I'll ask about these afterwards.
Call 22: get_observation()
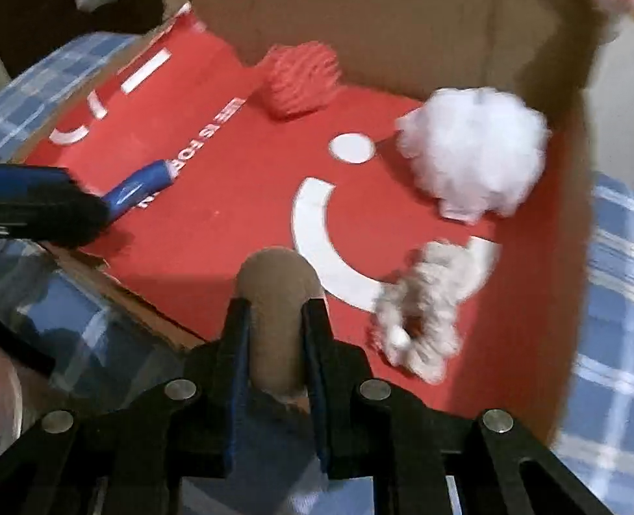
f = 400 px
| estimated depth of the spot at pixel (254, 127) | 309mm |
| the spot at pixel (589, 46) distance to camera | 191mm |
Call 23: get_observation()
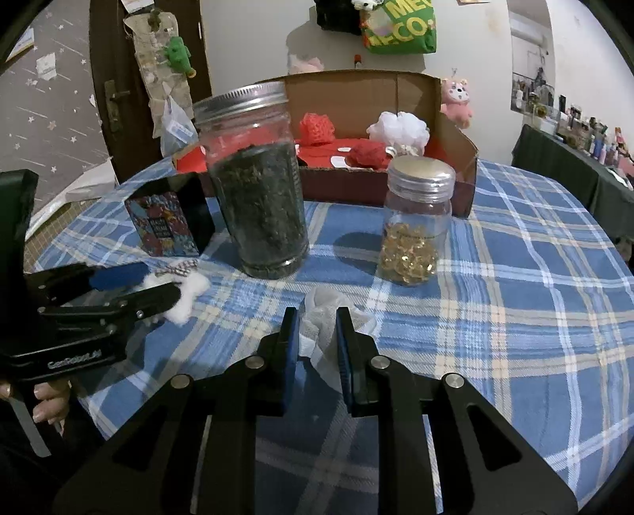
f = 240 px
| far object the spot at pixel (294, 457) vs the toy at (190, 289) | the toy at (190, 289) |
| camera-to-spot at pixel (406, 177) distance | 117mm |
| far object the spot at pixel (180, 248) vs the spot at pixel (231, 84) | the spot at pixel (231, 84) |
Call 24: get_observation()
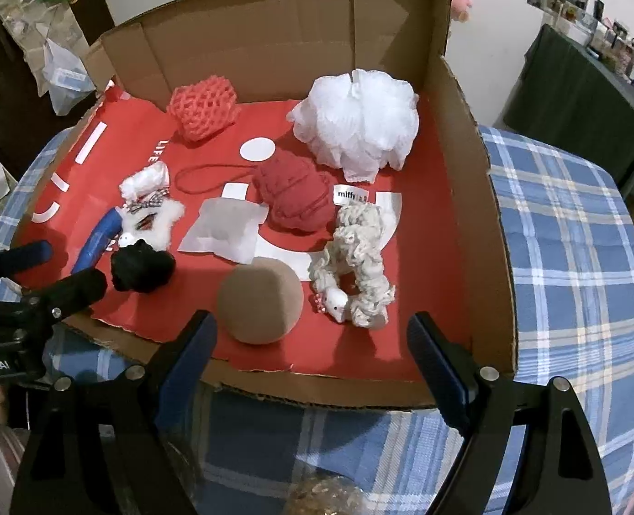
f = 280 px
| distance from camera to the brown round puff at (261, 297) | 161mm |
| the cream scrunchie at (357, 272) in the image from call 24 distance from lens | 137mm |
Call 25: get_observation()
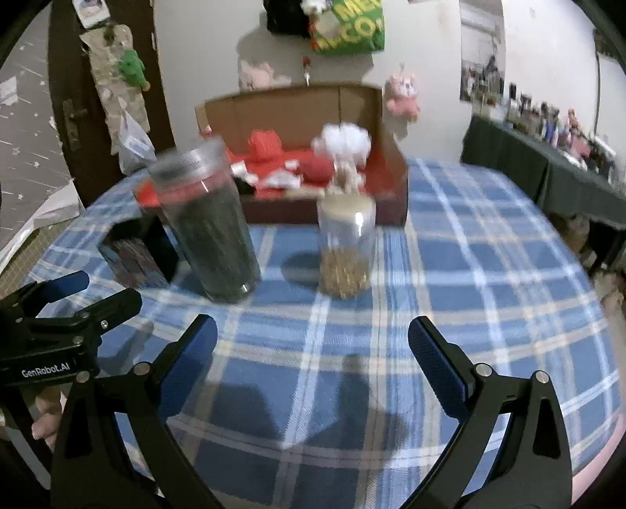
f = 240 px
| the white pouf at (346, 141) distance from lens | 346mm |
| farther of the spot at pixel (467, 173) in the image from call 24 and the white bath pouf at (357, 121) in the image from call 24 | the white bath pouf at (357, 121) in the image from call 24 |
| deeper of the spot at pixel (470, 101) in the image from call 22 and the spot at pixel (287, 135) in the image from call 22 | the spot at pixel (287, 135) in the image from call 22 |
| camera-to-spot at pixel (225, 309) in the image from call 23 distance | 155mm |
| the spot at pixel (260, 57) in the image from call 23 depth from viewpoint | 1031mm |
